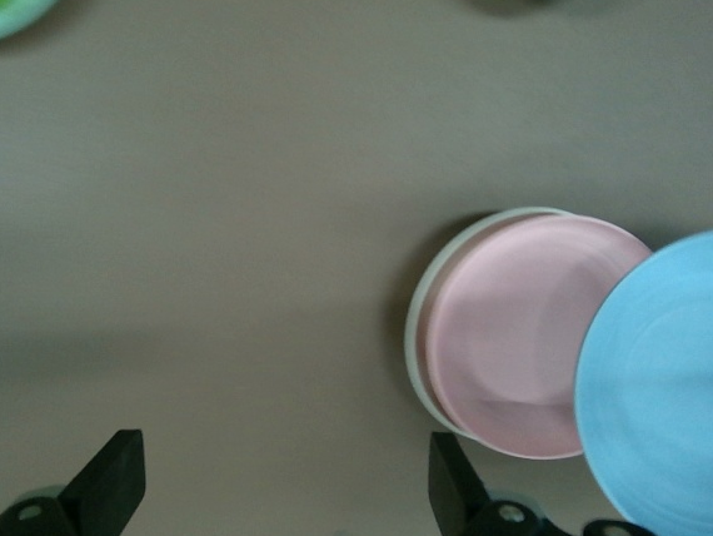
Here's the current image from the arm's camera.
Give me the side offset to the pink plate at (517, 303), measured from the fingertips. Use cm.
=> Right by 16.2 centimeters
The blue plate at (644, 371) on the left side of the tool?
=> No
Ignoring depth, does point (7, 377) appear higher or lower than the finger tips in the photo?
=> Higher
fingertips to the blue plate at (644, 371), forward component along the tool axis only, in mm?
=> 157 millimeters
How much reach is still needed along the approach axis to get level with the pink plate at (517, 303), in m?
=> 0.206 meters
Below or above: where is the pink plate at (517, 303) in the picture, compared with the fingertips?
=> Above
